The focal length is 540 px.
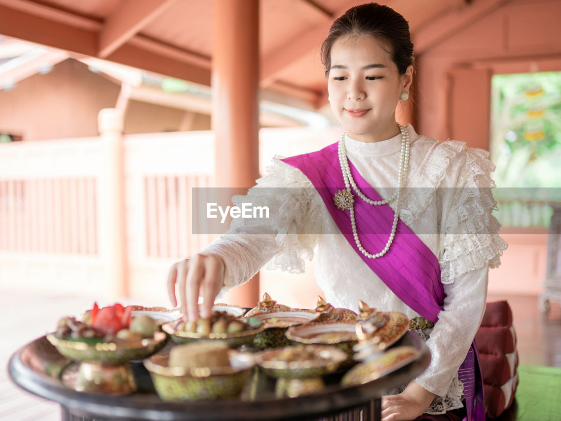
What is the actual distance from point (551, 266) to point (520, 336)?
0.92 m

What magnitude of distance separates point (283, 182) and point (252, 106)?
183 cm

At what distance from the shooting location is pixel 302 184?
1.29 meters

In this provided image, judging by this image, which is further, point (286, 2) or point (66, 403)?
point (286, 2)

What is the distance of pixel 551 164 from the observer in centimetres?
578

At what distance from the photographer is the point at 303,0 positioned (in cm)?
404

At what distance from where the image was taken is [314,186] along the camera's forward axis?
1293 mm

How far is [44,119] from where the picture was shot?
290 inches

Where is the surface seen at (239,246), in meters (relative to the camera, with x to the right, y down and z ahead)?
(-0.08, 0.07, 1.09)

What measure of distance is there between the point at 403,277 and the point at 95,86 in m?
7.73

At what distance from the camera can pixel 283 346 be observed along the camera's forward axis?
3.00 ft

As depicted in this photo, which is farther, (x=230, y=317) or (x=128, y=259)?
(x=128, y=259)

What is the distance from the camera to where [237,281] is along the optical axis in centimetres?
103

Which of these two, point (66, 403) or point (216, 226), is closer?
point (66, 403)

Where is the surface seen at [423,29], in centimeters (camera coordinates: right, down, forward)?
(153, -194, 576)

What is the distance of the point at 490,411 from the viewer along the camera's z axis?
62.0 inches

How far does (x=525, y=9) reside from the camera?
18.1 ft

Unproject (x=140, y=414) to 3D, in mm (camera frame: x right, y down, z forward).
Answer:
(-156, 227, 601)

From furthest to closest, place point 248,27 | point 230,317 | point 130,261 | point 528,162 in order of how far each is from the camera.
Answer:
point 528,162, point 130,261, point 248,27, point 230,317

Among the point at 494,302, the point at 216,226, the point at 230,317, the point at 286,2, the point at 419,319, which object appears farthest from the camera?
the point at 286,2

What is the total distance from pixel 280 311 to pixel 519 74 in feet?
17.8

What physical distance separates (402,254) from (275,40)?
364 cm

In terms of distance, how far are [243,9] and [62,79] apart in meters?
5.58
